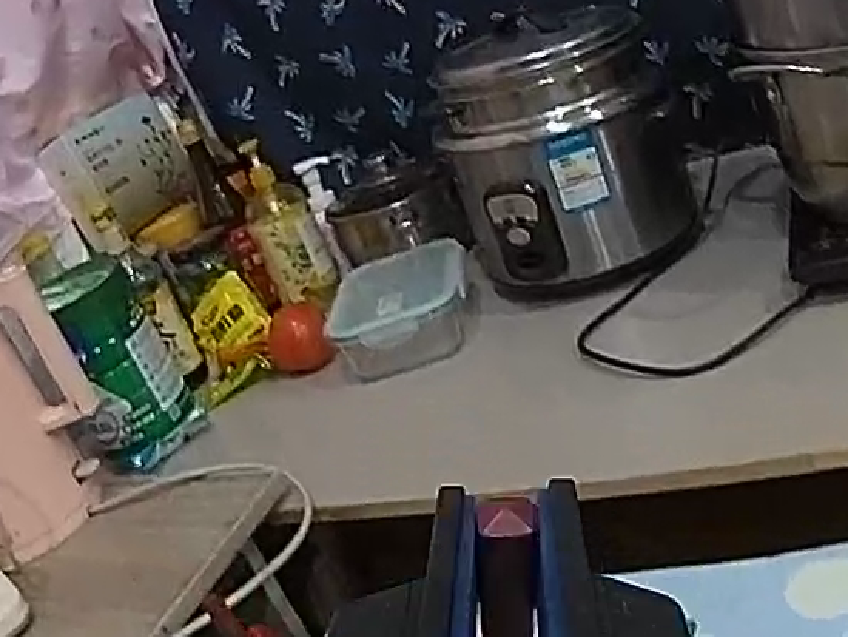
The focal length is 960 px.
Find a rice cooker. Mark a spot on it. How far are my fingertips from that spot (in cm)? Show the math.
Where the fingertips would meet: at (517, 546), depth ≈ 12.9 cm
Rice cooker: at (558, 133), depth ≈ 91.5 cm
Forward = object depth - fingertip depth = 91.5 - 12.9 = 78.6 cm
Right of the fingertips ≈ 4.7 cm
Down from the fingertips ≈ -18.0 cm
Straight-line distance = √(forward² + right² + down²) = √(78.6² + 4.7² + (-18.0)²) = 80.8 cm
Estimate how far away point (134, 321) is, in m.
0.94
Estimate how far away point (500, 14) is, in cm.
118.1
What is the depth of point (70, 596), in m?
0.71
